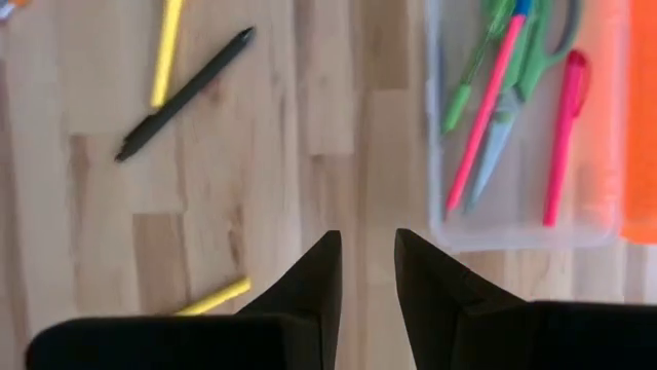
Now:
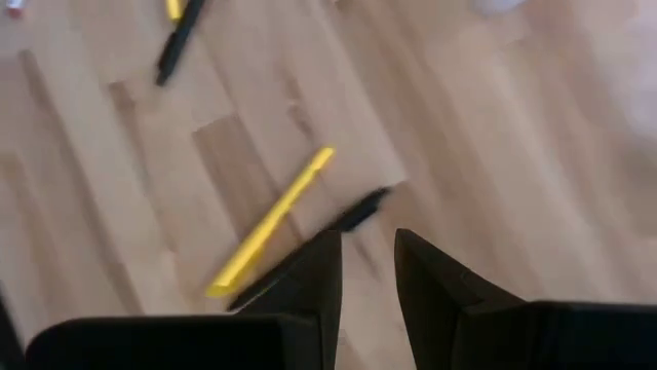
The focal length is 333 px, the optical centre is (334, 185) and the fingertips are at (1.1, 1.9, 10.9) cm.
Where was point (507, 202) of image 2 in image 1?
out of view
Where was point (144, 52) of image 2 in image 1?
[117, 120]
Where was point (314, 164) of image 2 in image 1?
[229, 292]
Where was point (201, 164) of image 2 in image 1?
[132, 246]
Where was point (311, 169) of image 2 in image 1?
[225, 294]
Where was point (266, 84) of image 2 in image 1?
[217, 200]
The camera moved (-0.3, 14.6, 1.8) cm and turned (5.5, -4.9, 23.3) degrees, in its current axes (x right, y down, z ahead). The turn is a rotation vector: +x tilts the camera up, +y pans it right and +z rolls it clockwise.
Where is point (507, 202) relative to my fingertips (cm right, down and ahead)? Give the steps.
In image 1: out of view, so can't triangulate
Depth by eye ~ 24.1 cm
Right of the camera ~ 12.7 cm
Down from the camera ~ 1.3 cm
From the fingertips = (right, down, depth) - fingertips = (12.7, 1.3, 24.1) - (1.1, 1.9, 10.9) = (11.6, -0.6, 13.2) cm
Would closing now pinch that exact spot? no
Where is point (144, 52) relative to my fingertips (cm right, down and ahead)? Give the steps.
In image 1: (117, 120)
Lens distortion: small
With the camera's turn undone = (117, 120) rotated by (-5.5, 4.9, -23.3) degrees = (154, 235)
Disparity in y = 235 - 52 = 183 px
Pixels from centre = 235 - 185 = 50 px
Depth = (focal length * move down - pixels from centre * move ahead) / disparity = (333 * 14.6 - 50 * 1.8) / 183 = (4861.8 - 90) / 183 = 4771.8 / 183 = 26.1 cm
Right of the camera ~ -15.1 cm
Down from the camera ~ -10.5 cm
From the fingertips = (right, down, depth) - fingertips = (-15.1, -10.5, 26.1) - (1.1, 1.9, 10.9) = (-16.2, -12.4, 15.2) cm
Would closing now pinch that exact spot? no
